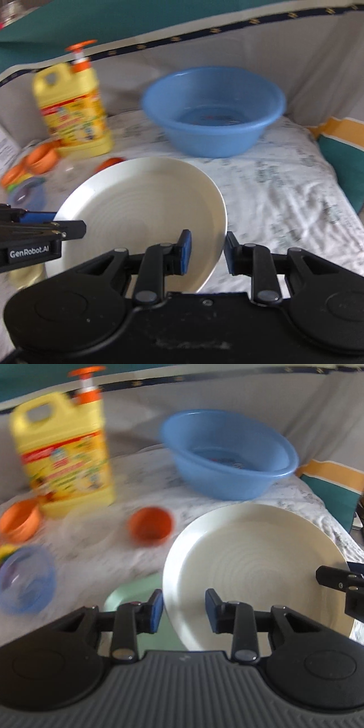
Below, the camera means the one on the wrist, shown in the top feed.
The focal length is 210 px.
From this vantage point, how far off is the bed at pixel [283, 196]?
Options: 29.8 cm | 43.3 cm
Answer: 29.8 cm
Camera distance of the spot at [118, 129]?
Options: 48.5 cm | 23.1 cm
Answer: 48.5 cm
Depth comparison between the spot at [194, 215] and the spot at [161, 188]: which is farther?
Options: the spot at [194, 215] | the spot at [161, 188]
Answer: the spot at [161, 188]
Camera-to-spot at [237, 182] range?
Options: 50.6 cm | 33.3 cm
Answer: 33.3 cm
